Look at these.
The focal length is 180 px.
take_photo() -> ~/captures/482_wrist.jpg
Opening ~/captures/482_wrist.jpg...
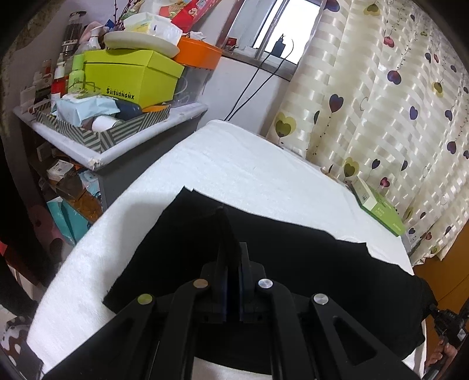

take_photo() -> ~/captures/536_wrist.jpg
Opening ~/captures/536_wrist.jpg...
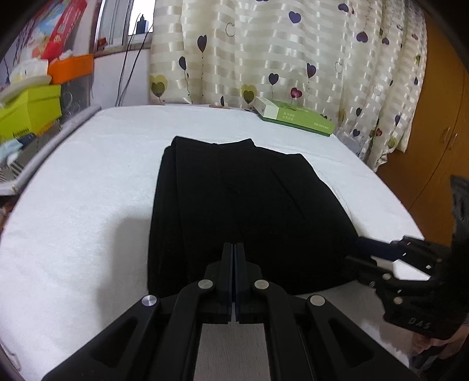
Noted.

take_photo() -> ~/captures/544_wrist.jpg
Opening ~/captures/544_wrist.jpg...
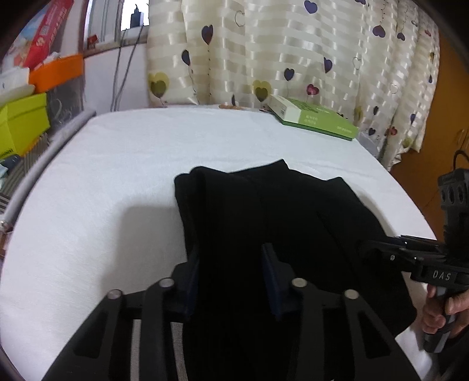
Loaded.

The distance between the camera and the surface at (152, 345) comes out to 1.6 in.
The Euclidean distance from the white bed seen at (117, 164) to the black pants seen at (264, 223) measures 8.0 in.
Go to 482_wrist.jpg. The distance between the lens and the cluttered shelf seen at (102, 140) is 8.4 in.
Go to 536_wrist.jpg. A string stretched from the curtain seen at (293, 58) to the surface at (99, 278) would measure 28.8 in.
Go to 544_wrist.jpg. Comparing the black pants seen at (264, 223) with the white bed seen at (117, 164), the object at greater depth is the white bed.
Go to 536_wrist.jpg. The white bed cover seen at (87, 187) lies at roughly 6.7 in from the camera.
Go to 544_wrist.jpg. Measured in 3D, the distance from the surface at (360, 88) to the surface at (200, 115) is 26.2 in.
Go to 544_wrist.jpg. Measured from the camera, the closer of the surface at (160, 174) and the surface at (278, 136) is the surface at (160, 174).
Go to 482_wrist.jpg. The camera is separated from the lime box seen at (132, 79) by 9.9 in.
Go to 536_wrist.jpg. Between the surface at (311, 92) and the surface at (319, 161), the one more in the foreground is the surface at (319, 161).
